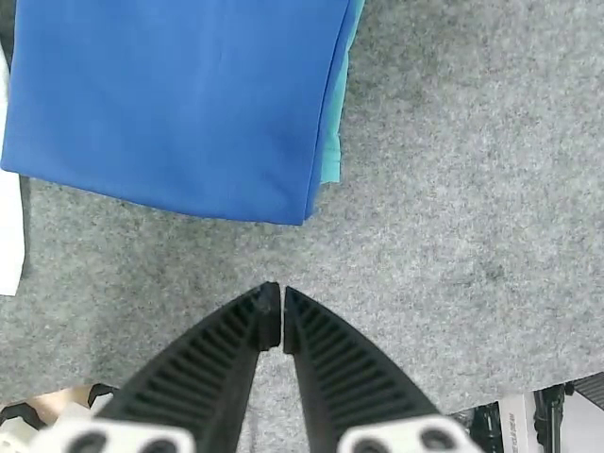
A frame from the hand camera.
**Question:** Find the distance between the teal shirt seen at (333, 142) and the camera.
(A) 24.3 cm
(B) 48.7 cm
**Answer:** A

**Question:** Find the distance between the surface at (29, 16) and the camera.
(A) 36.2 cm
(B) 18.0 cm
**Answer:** B

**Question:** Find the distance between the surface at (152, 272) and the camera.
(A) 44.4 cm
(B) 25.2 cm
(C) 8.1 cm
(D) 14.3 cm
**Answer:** B

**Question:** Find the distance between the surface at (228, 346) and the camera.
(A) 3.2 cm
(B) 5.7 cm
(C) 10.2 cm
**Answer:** C

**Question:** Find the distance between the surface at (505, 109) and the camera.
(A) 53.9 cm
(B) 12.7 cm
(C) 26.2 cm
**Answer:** C

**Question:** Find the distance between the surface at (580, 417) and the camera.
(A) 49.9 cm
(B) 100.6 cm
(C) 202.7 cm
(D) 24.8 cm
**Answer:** B

